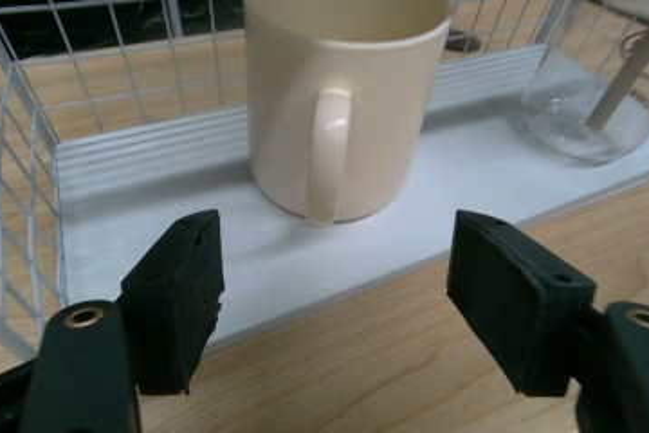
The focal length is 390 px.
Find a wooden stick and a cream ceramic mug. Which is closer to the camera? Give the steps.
Wooden stick: at (628, 74), depth ≈ 19.1 cm
Cream ceramic mug: at (334, 100), depth ≈ 13.9 cm
Depths: 13.9 < 19.1
Closer: cream ceramic mug
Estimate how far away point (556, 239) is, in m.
0.22
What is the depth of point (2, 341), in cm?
10.6
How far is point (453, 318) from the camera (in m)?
0.18
